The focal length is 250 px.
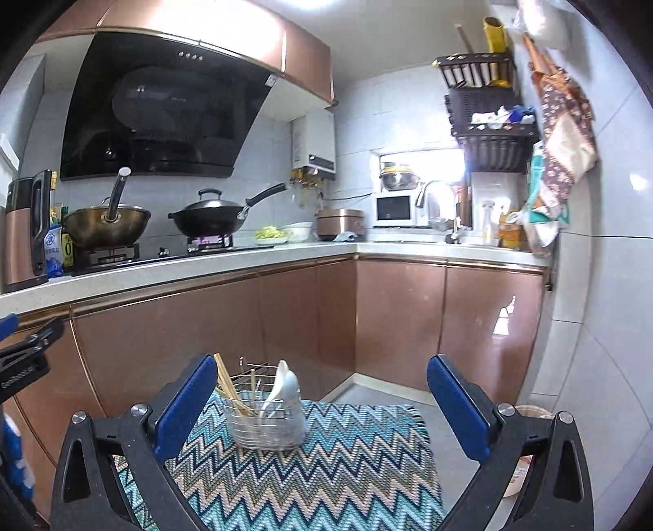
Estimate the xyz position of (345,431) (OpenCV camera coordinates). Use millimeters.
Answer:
(46, 302, 449)

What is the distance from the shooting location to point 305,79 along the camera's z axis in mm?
992

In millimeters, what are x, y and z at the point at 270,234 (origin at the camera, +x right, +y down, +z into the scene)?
(-259, -246, 1206)

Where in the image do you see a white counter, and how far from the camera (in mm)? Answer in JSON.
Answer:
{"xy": [204, 266], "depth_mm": 606}

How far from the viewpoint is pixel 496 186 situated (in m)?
1.168

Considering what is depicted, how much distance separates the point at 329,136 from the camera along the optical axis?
1616 millimetres

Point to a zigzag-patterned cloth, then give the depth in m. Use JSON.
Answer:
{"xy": [327, 470], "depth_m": 0.347}

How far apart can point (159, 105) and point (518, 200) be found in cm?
182.0

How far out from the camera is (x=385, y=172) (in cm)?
153.1

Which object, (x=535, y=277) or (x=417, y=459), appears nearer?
(x=417, y=459)

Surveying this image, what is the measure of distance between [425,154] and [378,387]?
1513 mm

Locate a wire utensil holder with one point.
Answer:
[264,421]

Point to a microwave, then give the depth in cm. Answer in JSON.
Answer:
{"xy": [394, 208], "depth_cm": 158.7}

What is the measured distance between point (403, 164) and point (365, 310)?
3.420 feet

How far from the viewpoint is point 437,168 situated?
55.68 inches

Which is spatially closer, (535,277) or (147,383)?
(147,383)

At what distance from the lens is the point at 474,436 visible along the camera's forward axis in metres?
0.068

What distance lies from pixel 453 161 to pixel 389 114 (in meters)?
0.591

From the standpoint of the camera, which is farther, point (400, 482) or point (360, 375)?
point (360, 375)

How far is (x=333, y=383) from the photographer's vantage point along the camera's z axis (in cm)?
119.3

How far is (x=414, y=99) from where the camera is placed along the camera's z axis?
133.9 cm
